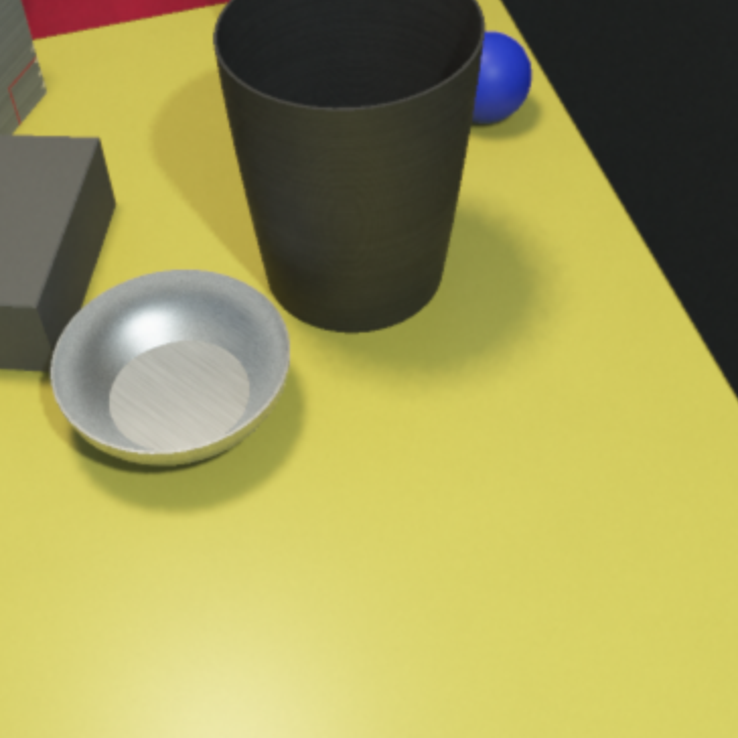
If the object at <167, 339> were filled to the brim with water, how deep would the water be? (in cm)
2.4
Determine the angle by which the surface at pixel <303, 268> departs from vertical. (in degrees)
5
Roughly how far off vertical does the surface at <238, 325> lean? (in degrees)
46
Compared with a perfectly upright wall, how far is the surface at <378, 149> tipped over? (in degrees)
3
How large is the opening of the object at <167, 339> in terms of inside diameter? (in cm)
9.0
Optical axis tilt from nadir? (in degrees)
40
